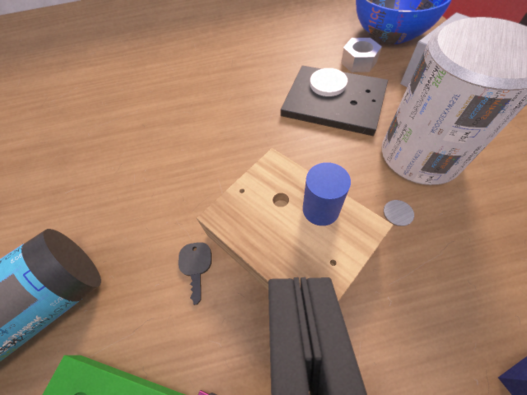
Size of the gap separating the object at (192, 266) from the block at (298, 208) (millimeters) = 6
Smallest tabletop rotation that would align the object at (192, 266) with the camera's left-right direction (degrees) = 82
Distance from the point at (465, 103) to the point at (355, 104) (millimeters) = 136
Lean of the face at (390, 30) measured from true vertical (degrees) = 20
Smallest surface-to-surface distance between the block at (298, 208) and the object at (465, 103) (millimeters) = 68
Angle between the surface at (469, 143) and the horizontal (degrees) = 90
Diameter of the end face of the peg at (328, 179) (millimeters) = 28
